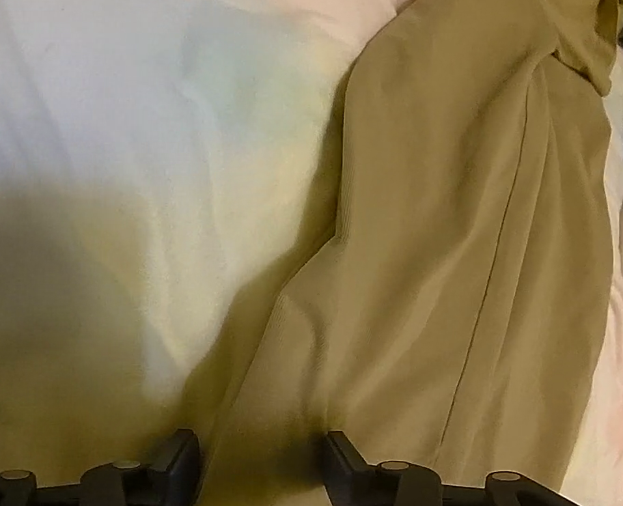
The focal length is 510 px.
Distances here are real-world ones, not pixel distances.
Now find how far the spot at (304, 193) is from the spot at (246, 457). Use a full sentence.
distance from the spot at (246, 457) to the spot at (304, 193) is roughly 9.7 cm

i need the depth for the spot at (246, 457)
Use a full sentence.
Seen from the camera, the spot at (246, 457) lies at a depth of 13.7 cm.

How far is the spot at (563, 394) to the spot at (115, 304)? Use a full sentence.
The spot at (563, 394) and the spot at (115, 304) sit about 20.9 cm from each other.

